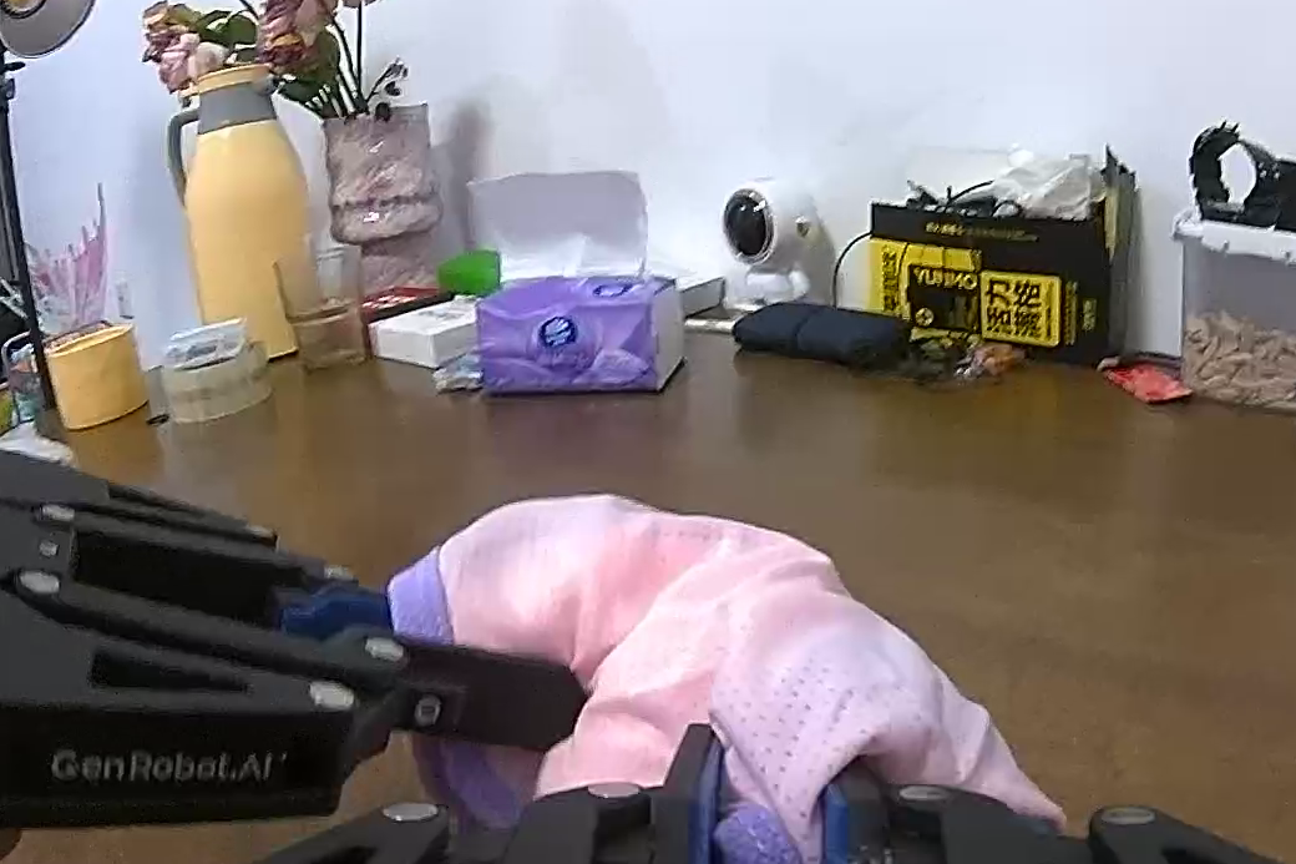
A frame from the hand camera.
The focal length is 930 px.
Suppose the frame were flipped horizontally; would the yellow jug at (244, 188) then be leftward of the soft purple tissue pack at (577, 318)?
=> No.
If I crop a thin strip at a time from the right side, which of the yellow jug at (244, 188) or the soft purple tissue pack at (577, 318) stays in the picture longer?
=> The yellow jug.
